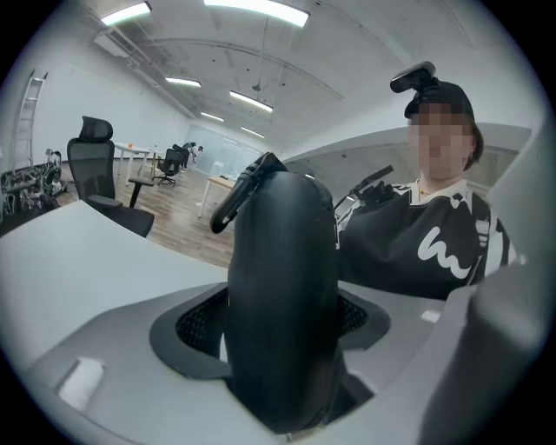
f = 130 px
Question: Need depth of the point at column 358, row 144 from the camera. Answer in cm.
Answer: It's about 164.2 cm away.

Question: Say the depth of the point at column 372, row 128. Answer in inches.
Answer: 48.3 in from the camera.

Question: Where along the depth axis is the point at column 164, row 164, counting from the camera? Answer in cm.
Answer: Roughly 273.7 cm from the viewpoint.

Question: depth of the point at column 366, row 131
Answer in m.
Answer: Maybe 1.325 m.

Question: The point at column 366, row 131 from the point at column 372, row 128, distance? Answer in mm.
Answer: About 103 mm.

